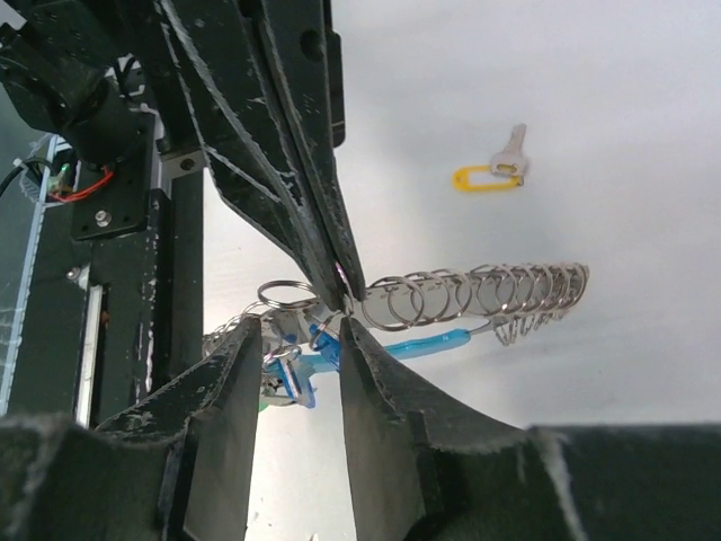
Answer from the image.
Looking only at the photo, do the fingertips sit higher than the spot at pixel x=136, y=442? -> yes
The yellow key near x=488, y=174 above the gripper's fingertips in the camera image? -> yes
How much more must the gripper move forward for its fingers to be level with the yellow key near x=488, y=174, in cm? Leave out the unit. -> 20.8
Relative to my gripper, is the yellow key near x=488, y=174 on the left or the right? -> right
